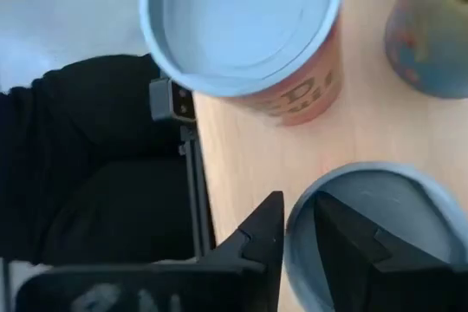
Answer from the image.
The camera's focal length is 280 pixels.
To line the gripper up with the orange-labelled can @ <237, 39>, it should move 2.2 centimetres left and 5.9 centimetres up.
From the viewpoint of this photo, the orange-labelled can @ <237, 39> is 8.8 centimetres away.
